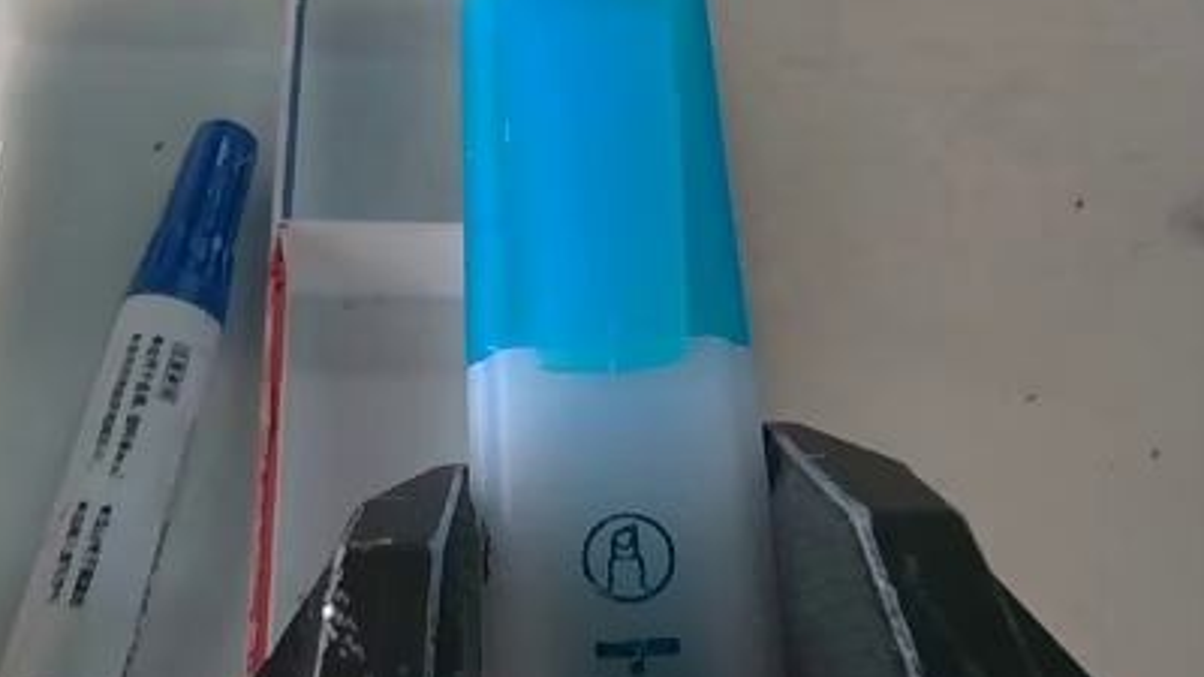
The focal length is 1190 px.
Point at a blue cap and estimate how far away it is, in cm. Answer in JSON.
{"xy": [603, 248], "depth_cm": 9.9}
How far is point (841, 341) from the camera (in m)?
0.172
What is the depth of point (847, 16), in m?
0.202
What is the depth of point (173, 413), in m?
0.145
